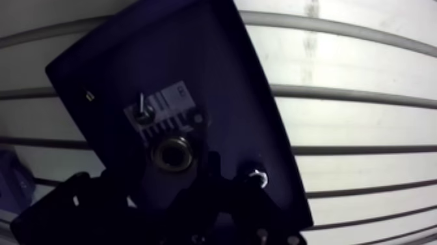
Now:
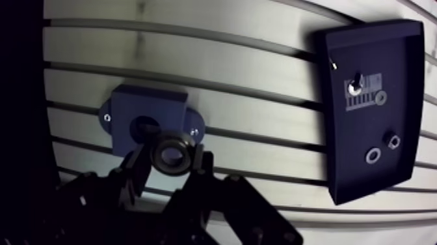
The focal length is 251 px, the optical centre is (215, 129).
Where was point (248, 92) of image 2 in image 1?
[48, 141]
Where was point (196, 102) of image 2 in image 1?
[17, 157]
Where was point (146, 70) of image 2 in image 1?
out of view
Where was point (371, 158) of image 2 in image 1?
hidden
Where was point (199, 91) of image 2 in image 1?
[15, 148]
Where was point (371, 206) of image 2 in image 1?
out of view
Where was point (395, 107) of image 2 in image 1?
[241, 125]
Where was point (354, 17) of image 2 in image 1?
[112, 15]
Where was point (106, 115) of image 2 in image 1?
out of view
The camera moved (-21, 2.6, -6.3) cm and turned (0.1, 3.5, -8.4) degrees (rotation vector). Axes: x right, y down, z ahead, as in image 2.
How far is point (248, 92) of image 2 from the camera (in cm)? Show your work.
Same point in image 1: (48, 141)
Lens distortion: too large to triangulate
Depth by eye ≈ 25.6 cm
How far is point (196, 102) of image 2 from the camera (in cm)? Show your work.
Same point in image 1: (17, 157)
Lens distortion: too large to triangulate
Depth by eye ≈ 25.6 cm
